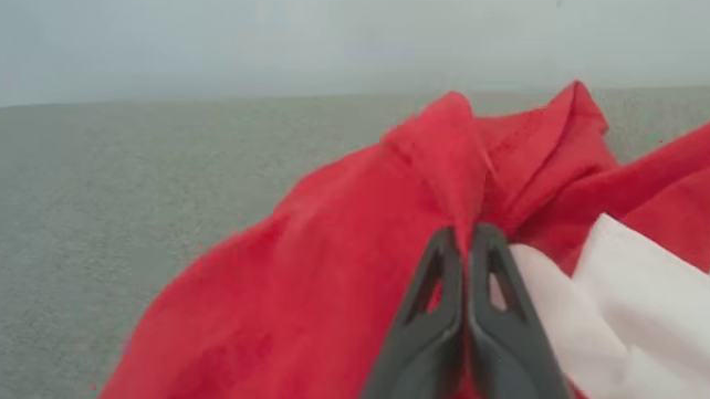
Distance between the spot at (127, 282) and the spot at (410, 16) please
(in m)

0.301 m

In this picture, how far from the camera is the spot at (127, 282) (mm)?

265 mm

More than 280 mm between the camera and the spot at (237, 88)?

yes

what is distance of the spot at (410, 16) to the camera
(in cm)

45.0 cm

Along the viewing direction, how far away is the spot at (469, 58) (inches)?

17.9 in

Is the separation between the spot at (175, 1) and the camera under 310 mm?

no

